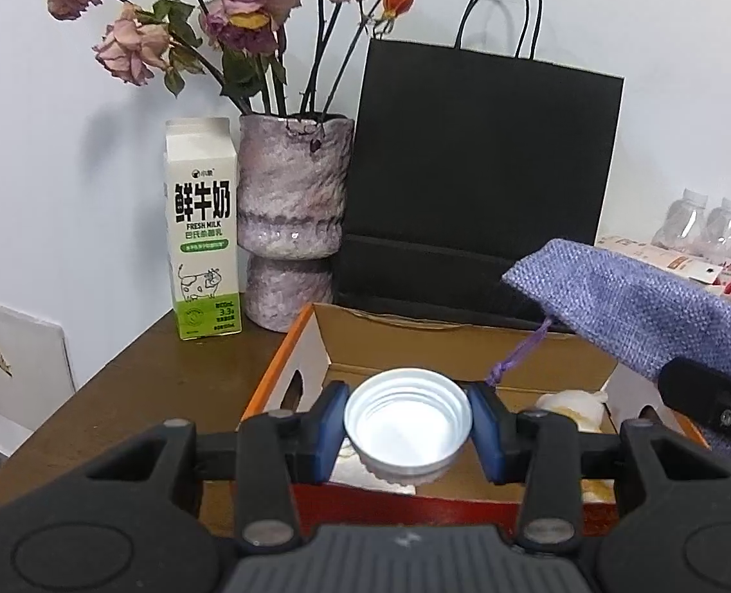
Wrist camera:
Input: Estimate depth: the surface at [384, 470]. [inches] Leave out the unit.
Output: 4.9
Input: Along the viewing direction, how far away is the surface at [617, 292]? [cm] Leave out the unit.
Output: 15.9
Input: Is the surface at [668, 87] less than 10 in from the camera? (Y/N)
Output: N
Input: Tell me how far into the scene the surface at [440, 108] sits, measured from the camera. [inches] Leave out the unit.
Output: 17.1
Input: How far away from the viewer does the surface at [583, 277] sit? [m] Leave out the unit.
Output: 0.172
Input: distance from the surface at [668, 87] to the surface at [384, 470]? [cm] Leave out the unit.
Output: 58.2
